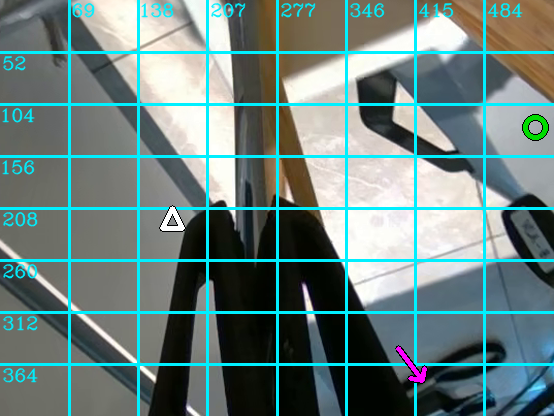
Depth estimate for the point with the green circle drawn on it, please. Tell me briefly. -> 67.1 centimetres, roughly.
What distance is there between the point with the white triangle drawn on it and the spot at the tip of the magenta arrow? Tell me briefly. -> 82.8 centimetres
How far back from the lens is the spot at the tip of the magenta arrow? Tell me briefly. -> Roughly 147.5 centimetres.
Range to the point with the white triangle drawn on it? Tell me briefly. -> Approximately 88.1 centimetres.
